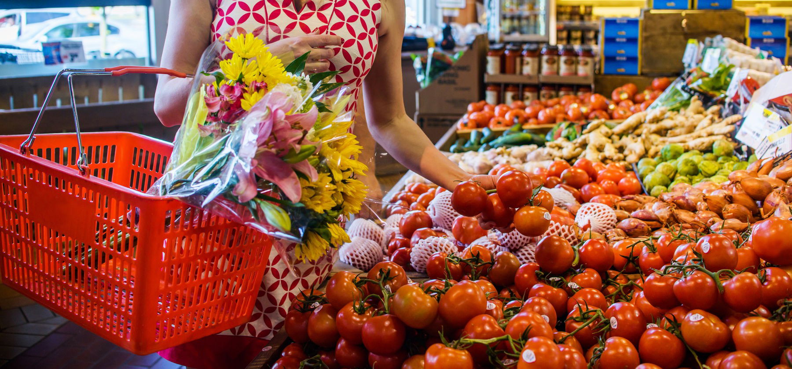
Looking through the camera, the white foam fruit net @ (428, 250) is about 1.67 m away.
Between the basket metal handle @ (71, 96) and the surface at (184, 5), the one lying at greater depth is the surface at (184, 5).
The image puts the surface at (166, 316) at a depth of 1.27 m.
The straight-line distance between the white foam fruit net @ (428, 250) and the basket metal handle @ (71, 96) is 0.71 m.
